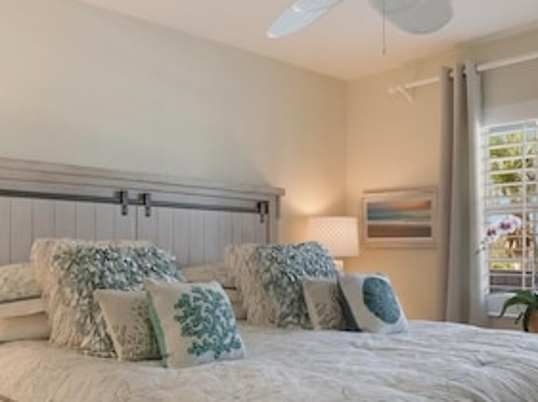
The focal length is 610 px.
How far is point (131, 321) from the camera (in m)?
2.137
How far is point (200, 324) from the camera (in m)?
2.074
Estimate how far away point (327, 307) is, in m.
2.830
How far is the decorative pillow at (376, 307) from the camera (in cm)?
277.5
